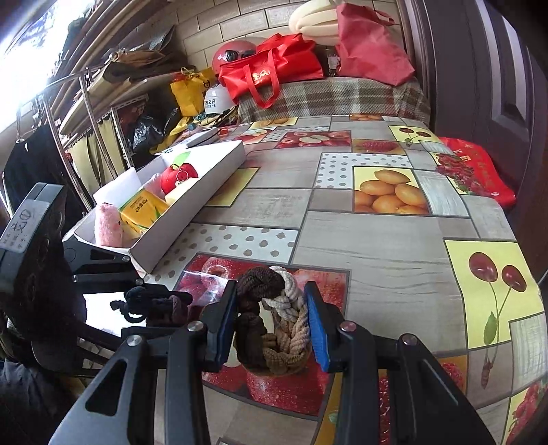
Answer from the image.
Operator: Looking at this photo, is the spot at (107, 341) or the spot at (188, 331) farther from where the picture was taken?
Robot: the spot at (107, 341)
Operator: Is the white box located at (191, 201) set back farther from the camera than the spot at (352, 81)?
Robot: no
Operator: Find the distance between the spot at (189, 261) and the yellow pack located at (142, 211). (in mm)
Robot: ~97 mm
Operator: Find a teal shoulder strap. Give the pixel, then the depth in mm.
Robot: not found
